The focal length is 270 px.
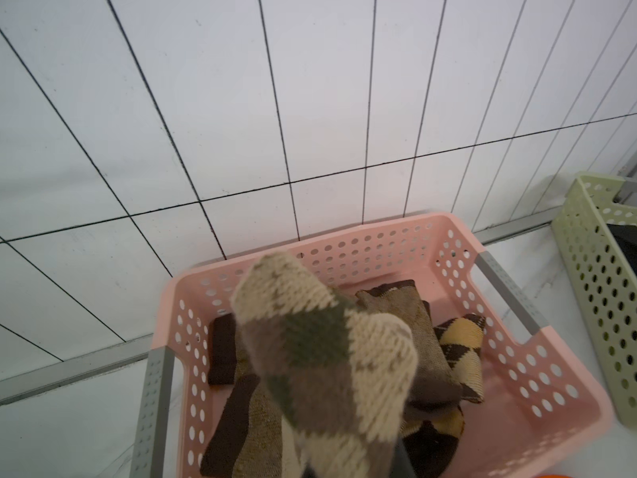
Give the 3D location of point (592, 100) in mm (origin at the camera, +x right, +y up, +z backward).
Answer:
(340, 162, -294)

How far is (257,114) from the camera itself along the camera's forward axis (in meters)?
0.210

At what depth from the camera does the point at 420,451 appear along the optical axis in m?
0.193

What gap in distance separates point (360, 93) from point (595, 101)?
1.072 ft

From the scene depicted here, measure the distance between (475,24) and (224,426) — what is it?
1.152 feet

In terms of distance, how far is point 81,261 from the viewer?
0.249 metres

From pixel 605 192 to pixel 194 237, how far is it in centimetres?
51.9

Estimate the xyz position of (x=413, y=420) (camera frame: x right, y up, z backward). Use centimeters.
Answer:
(6.7, -11.9, -18.1)

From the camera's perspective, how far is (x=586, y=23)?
0.228 m

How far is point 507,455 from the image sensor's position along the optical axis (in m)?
0.196

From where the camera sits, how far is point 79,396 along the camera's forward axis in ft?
0.887

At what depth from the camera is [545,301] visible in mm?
289

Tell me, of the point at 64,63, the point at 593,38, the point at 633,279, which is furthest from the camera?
the point at 593,38

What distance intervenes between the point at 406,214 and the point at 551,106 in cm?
20.2

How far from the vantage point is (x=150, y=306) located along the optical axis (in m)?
0.304

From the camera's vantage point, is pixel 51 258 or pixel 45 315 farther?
pixel 45 315

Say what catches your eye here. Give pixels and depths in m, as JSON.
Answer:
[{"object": "pink basket", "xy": [368, 236], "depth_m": 0.287}, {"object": "green basket", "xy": [600, 289], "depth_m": 0.258}]

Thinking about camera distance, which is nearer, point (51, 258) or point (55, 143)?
point (55, 143)
